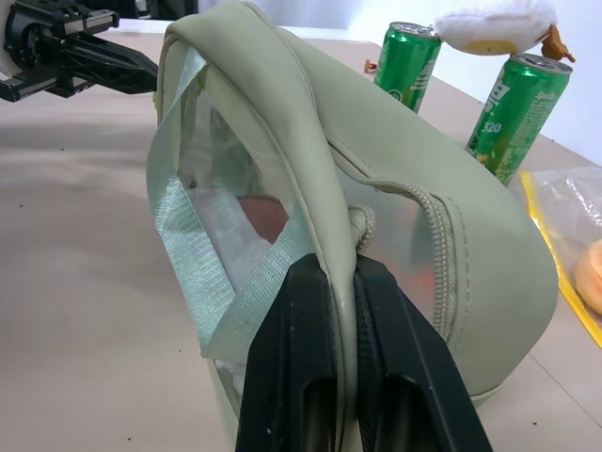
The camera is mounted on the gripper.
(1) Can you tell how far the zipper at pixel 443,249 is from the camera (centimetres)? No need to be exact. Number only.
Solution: 9
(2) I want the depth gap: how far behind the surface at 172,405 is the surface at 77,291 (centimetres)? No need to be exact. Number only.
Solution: 4
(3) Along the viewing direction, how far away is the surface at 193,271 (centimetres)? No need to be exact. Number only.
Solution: 17
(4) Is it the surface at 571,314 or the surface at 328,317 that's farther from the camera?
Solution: surface at 571,314
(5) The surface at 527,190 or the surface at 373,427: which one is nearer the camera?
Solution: surface at 373,427
